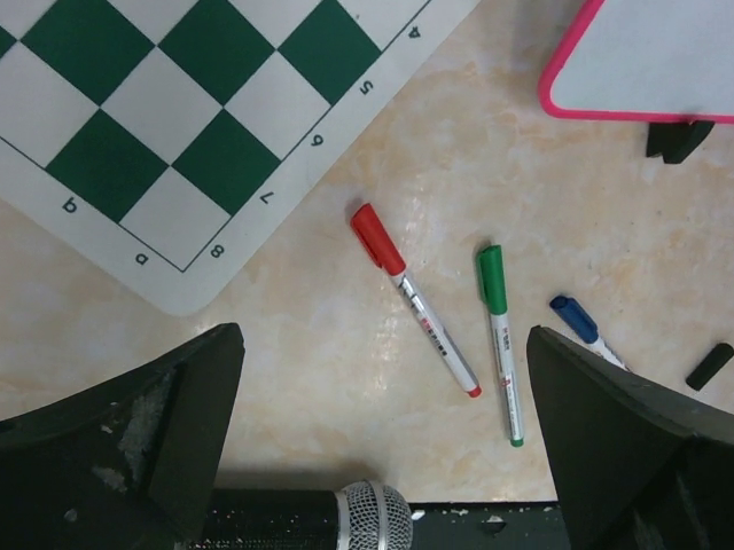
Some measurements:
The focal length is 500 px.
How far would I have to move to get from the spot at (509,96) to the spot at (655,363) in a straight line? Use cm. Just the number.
22.9
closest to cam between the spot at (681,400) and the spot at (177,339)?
spot at (681,400)
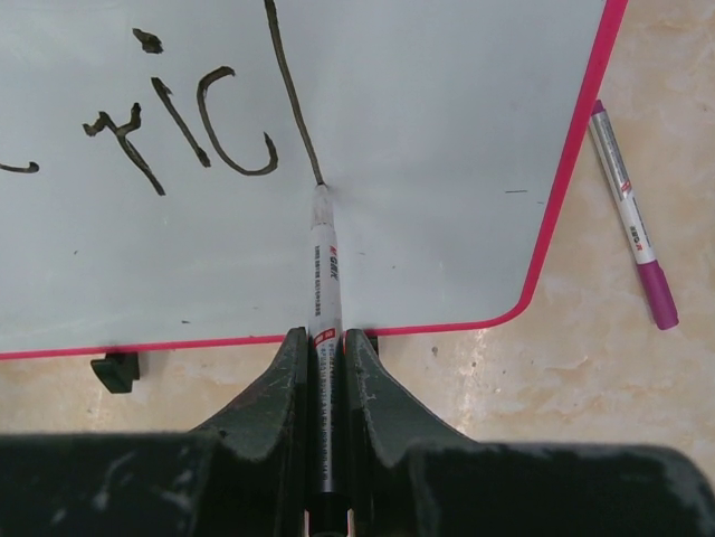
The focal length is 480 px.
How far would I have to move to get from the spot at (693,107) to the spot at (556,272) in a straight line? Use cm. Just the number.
12.5
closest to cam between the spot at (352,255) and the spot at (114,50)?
spot at (114,50)
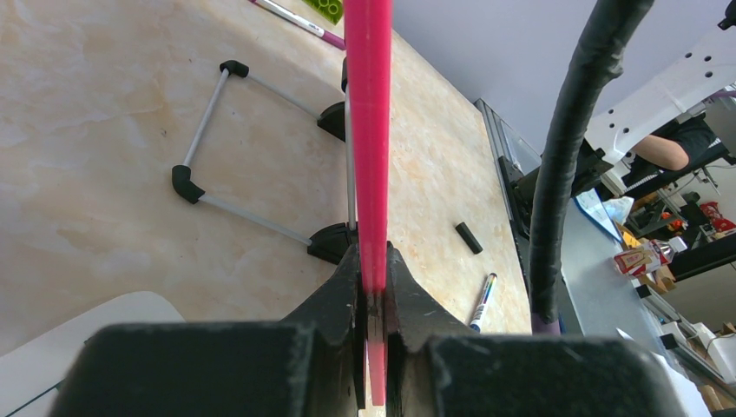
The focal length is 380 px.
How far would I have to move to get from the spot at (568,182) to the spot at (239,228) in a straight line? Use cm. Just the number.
20.8
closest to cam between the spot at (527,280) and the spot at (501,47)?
spot at (527,280)
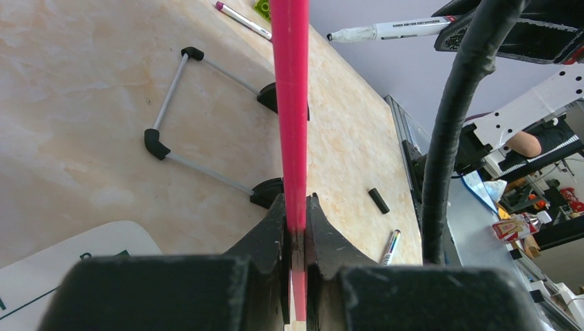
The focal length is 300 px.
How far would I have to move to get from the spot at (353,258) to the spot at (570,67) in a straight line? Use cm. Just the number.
58.6
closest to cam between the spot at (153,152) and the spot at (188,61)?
spot at (153,152)
